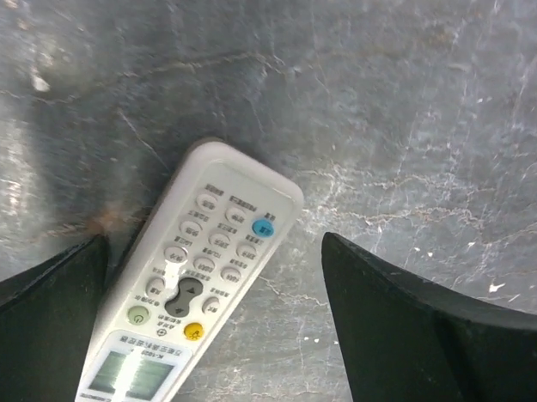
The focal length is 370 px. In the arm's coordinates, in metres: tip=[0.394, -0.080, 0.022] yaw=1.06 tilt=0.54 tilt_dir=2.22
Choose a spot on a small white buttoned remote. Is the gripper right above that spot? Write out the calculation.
Small white buttoned remote: pixel (226, 213)
Where the gripper would land: (213, 243)
Error right in the image ≈ 0.002 m
Error up in the image ≈ 0.018 m
Image right, in the arm's axes = (cos(yaw), sin(yaw)) = (cos(1.06), sin(1.06)) = (0.489, 0.872)
Image up, in the arm's axes = (-sin(yaw), cos(yaw)) = (-0.872, 0.489)
Move = error right × image right + error up × image up = 0.002 × (0.489, 0.872) + 0.018 × (-0.872, 0.489) = (-0.015, 0.011) m
Target = tip + move = (0.394, -0.080) + (-0.015, 0.011) = (0.379, -0.069) m
Length of the move = √((-0.015)² + 0.011²) = 0.019 m
Lined up (within 0.02 m)? 0.019 < 0.02, so yes
